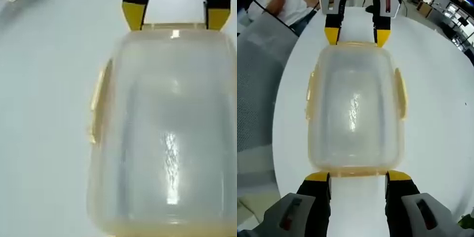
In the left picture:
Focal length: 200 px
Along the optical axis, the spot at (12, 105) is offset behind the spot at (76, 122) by 6.6 centimetres.
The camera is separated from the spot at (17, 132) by 27.5 centimetres.
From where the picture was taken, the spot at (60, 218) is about 19.5 centimetres away.
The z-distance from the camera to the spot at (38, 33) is 40.6 centimetres.
